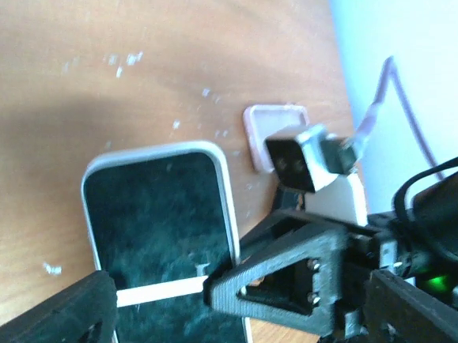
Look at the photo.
Fingertips to the phone: how far? About 0.079 metres
